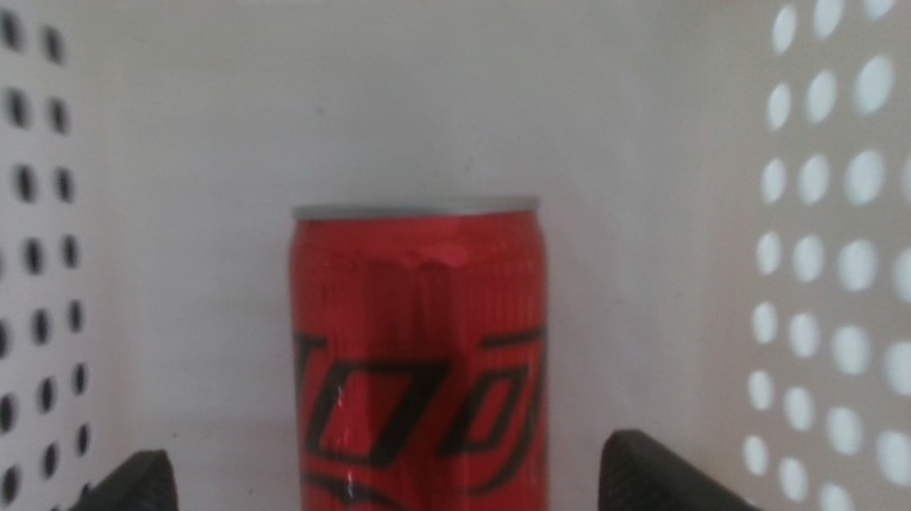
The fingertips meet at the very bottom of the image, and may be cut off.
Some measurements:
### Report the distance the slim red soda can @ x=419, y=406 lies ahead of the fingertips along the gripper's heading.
3.1 cm

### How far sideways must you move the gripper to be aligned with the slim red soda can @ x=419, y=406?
Right by 0.5 cm

